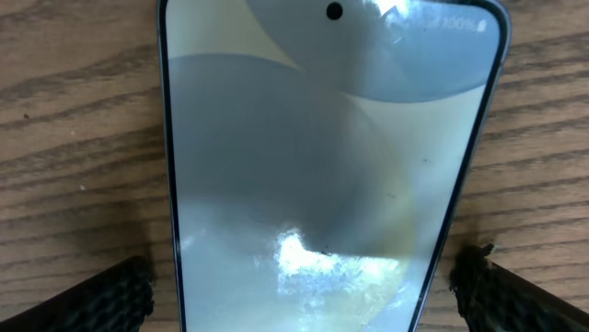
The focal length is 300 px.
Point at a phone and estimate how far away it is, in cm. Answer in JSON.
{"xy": [328, 93], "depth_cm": 6.9}
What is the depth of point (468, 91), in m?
0.068
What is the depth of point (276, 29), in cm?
6.4
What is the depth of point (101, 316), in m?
0.073
